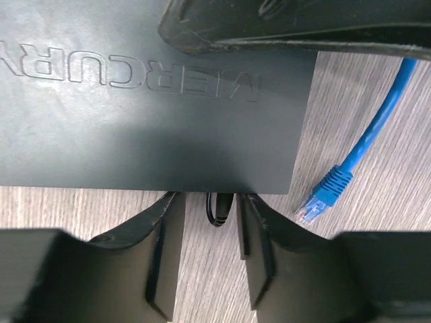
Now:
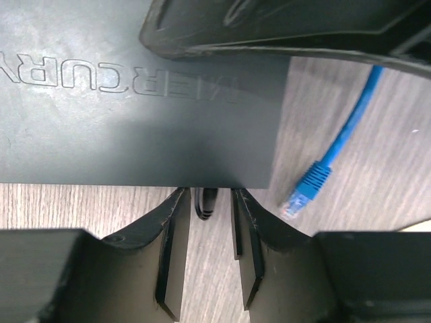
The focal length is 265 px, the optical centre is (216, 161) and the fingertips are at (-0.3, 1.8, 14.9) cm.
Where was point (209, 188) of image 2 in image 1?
[223, 192]
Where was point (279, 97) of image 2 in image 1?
[305, 96]
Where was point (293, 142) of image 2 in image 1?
[312, 144]
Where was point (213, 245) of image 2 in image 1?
[223, 253]
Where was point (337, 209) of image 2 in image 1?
[354, 216]
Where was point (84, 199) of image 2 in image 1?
[89, 203]
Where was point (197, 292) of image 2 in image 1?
[205, 301]
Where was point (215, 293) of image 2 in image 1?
[224, 302]
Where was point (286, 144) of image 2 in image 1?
[304, 146]
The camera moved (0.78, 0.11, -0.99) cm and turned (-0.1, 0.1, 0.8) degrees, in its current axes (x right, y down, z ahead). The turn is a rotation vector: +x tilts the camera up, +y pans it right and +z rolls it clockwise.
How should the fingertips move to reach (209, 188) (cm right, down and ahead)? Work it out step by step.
Same point in image 1: (223, 192)
Lens distortion: small
Corrected for the turn = (223, 192) rotated by (0.1, -0.1, -0.8) degrees = (223, 191)
Parallax in x = 223 - 209 = 14 px
Pixels from centre = 223 - 216 = 7 px
Depth = (focal length * move right - pixels from centre * move ahead) / parallax = (265 * 0.78 - 7 * (-0.99)) / 14 = (206.7 - (-6.93)) / 14 = 213.63 / 14 = 15.3 cm
Right of the camera = (x - centre x) * depth / focal length = (209 - 216) * 15.3 / 265 = -0.4 cm
Down from the camera = (y - centre y) * depth / focal length = (188 - 161) * 15.3 / 265 = 1.6 cm
Offset = (right, down, depth) - fingertips = (-0.4, 1.6, 15.3) - (-0.3, 1.8, 14.9) = (-0.1, -0.2, 0.4) cm
Between the fingers? yes
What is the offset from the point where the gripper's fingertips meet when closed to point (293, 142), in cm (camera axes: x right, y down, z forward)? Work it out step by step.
Same point in image 1: (312, 144)
Lens distortion: small
Corrected for the turn = (312, 144) rotated by (0.1, -0.1, -0.8) degrees = (311, 142)
Parallax in x = 311 - 293 = 18 px
Pixels from centre = 311 - 216 = 95 px
Depth = (focal length * move right - pixels from centre * move ahead) / parallax = (265 * 0.78 - 95 * (-0.99)) / 18 = (206.7 - (-94.05)) / 18 = 300.75 / 18 = 16.7 cm
Right of the camera = (x - centre x) * depth / focal length = (293 - 216) * 16.7 / 265 = 4.9 cm
Down from the camera = (y - centre y) * depth / focal length = (142 - 161) * 16.7 / 265 = -1.2 cm
Offset = (right, down, depth) - fingertips = (4.9, -1.2, 16.7) - (-0.3, 1.8, 14.9) = (5.2, -3.0, 1.8) cm
Between the fingers? no
